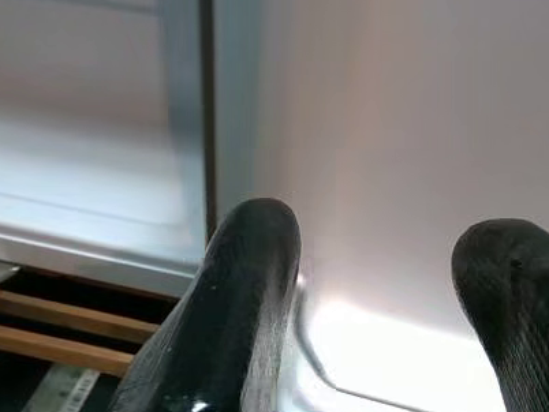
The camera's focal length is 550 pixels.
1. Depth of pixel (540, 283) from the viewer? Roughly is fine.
around 7 cm
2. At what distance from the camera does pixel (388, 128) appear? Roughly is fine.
around 21 cm
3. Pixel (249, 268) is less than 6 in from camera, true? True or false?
true
